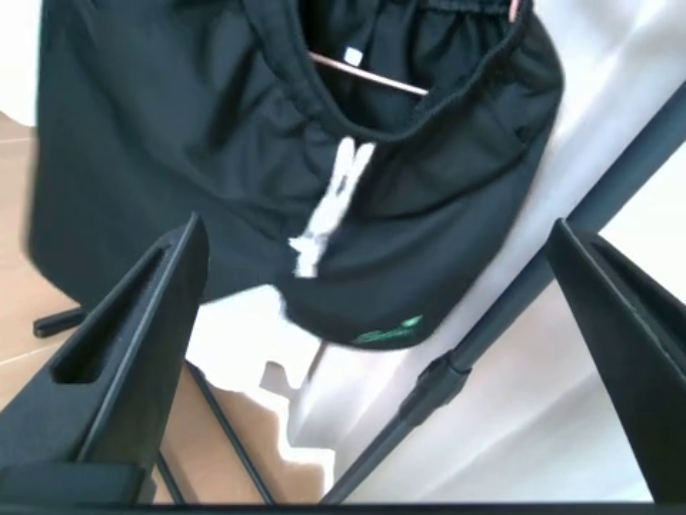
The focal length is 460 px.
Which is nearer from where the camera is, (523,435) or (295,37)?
(295,37)

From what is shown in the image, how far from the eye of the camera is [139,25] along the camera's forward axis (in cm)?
27.9

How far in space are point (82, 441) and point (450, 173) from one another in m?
0.40

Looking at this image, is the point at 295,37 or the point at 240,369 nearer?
the point at 295,37

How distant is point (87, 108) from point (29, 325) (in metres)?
1.06

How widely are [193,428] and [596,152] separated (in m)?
1.04

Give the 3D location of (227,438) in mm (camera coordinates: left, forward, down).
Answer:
(281, 1116, 443)

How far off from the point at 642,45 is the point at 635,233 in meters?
0.17

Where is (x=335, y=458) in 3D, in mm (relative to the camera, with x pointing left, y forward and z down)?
(19, 1121, 494)

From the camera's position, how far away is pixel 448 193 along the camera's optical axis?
44.8cm

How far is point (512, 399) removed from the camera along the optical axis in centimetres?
63.8

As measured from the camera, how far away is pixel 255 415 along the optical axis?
117.6 cm

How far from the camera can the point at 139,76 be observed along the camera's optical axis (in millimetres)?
297

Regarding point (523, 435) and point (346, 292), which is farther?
point (523, 435)

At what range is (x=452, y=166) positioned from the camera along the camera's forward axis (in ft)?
1.41

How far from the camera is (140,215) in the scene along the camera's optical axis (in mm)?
401

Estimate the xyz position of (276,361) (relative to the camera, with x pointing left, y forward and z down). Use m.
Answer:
(0.118, 0.819, 0.186)

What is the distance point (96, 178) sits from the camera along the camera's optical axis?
1.233 feet

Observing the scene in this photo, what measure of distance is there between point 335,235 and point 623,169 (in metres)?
0.25

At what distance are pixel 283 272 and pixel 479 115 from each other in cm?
24.2

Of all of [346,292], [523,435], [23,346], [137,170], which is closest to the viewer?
[137,170]

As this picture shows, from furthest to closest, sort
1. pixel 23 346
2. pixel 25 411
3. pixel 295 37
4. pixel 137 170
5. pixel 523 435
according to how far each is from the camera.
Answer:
1. pixel 23 346
2. pixel 523 435
3. pixel 137 170
4. pixel 295 37
5. pixel 25 411

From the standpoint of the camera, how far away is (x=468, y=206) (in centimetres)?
46.9
